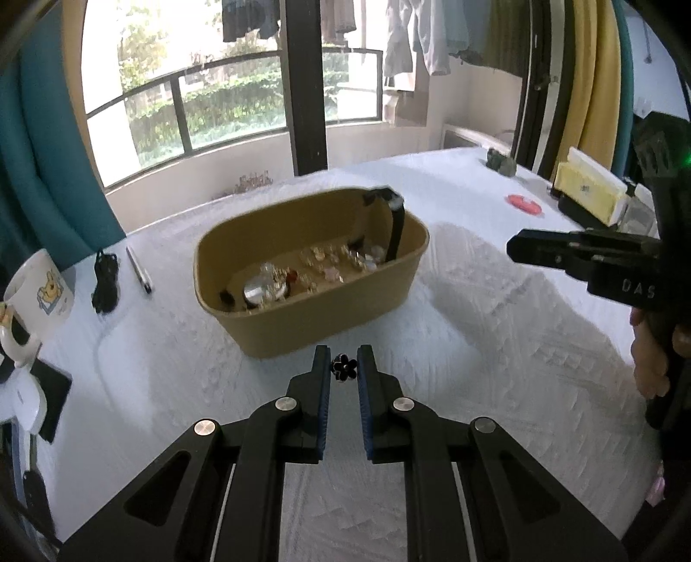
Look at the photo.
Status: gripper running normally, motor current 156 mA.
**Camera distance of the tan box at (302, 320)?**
156 mm

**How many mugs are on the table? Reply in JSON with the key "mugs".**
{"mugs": 1}

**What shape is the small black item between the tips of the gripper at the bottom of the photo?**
It is shaped like a small flower.

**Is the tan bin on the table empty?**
No, the tan bin has several small shiny items in it.

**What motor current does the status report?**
156 mA

